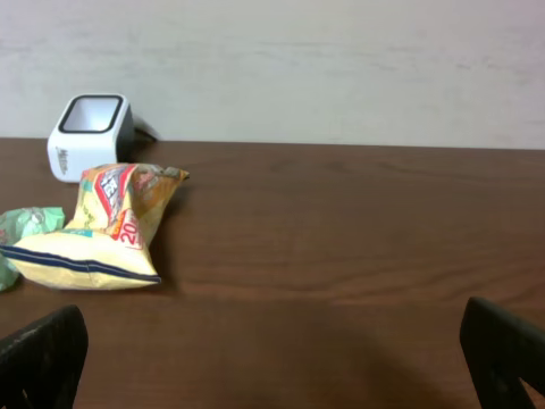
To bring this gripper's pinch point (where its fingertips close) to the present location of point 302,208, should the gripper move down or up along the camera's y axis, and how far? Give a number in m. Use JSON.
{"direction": "up", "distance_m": 0.030}

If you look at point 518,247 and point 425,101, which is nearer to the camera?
point 518,247

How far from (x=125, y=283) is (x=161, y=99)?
1.229 feet

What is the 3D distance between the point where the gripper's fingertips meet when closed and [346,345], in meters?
0.210

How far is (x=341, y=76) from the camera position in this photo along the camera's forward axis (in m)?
0.562

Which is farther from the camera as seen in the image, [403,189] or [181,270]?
[403,189]

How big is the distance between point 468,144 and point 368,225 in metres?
0.323

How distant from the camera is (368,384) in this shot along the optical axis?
0.839ft

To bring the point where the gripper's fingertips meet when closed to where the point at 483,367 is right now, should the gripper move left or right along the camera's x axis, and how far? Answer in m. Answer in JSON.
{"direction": "right", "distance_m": 0.052}

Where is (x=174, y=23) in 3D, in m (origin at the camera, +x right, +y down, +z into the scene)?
(-0.141, -0.260, 0.523)

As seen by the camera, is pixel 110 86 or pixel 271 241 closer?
pixel 271 241

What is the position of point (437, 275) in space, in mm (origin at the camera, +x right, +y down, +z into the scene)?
(157, 67, 351)

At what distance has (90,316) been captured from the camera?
0.300 metres

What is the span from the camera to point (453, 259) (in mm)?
371

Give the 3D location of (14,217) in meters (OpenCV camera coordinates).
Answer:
(-0.249, 0.013, 0.348)

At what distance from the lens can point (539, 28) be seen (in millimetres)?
526

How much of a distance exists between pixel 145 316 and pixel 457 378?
240 mm

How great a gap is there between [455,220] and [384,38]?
0.284 meters

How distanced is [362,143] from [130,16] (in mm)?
404

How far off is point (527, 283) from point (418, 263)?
9.7 cm

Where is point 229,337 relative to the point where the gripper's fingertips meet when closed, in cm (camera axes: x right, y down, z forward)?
(-3.2, 6.9, 19.1)

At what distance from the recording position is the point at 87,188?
1.215 feet

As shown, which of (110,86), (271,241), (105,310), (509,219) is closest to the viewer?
(105,310)

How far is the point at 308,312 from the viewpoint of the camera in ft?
1.014

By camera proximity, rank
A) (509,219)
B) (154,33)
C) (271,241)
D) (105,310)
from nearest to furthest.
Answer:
(105,310) < (271,241) < (509,219) < (154,33)

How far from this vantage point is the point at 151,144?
23.66 inches

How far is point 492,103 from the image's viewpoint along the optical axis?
1.913ft
